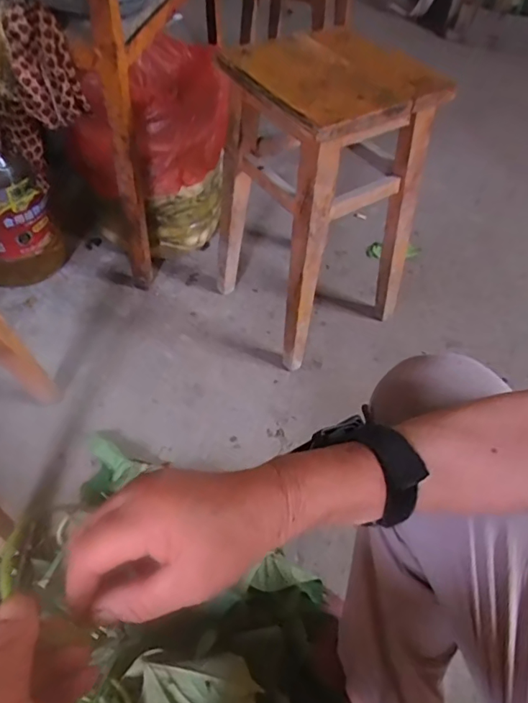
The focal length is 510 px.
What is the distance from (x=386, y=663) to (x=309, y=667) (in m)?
0.135

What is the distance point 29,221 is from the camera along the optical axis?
0.902 m

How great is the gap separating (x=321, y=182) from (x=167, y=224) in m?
0.433

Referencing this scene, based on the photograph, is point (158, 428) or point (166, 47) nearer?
point (158, 428)

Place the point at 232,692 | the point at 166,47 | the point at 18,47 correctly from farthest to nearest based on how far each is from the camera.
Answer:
the point at 166,47
the point at 18,47
the point at 232,692

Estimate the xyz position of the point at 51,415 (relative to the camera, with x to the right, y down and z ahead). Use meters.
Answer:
(-0.336, 0.102, 0.804)

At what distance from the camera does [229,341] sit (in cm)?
93.4

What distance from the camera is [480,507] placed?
1.013 ft

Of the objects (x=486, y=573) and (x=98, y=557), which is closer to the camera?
(x=98, y=557)

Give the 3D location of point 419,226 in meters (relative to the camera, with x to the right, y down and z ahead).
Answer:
(0.338, -0.274, 1.111)

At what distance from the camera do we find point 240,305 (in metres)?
0.989

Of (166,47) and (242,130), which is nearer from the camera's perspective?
(242,130)

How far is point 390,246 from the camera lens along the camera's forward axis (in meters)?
0.859

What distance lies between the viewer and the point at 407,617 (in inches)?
17.49

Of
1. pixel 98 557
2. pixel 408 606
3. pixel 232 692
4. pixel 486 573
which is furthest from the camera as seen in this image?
pixel 232 692

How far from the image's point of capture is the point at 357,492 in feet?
0.940

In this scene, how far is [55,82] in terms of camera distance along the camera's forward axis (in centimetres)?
70.8

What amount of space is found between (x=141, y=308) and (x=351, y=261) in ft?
1.453

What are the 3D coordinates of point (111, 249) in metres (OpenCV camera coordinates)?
(-0.319, -0.215, 1.068)

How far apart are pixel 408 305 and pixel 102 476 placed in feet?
2.078

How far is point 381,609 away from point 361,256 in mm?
765

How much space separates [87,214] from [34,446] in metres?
0.608

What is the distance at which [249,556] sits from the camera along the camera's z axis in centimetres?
26.2
